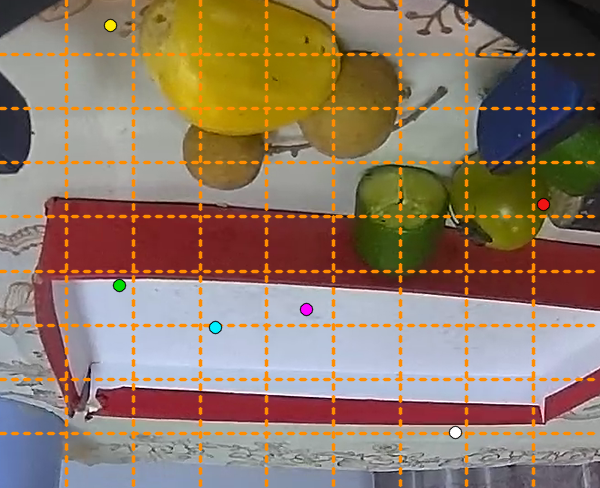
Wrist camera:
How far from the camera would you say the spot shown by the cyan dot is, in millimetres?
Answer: 369mm
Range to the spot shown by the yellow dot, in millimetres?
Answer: 177mm
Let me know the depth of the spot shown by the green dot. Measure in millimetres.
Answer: 322mm
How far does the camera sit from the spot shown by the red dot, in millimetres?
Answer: 222mm
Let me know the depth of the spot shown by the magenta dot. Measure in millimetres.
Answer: 353mm
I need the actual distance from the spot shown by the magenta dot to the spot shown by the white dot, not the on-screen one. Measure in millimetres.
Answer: 327mm
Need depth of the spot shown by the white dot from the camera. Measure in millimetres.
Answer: 611mm
